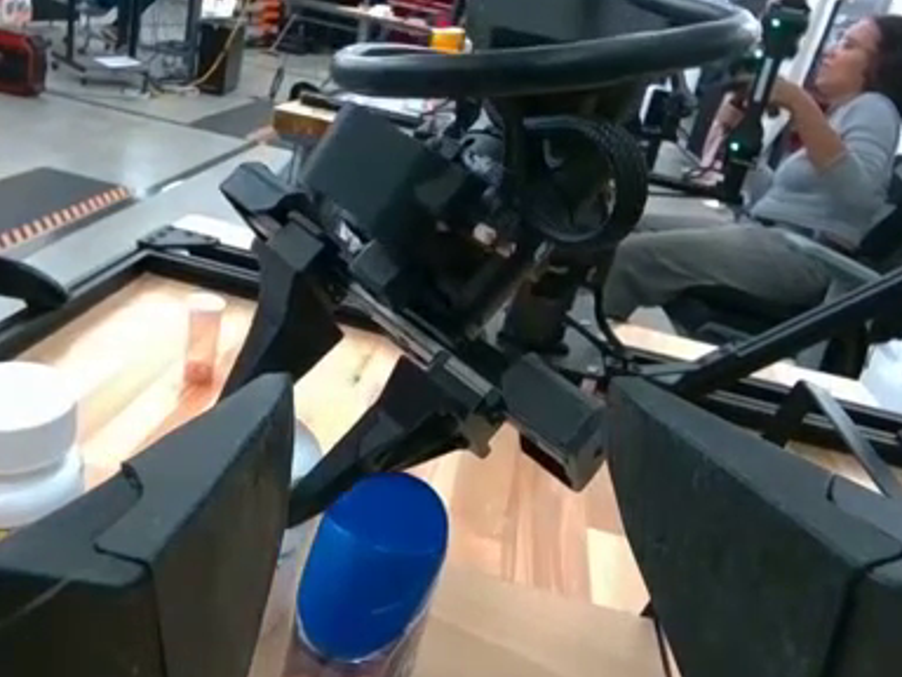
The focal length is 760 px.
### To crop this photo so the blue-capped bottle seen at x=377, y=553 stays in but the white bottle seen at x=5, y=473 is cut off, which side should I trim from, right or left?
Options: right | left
left

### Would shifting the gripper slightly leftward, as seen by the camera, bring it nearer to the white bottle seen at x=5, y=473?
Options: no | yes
yes

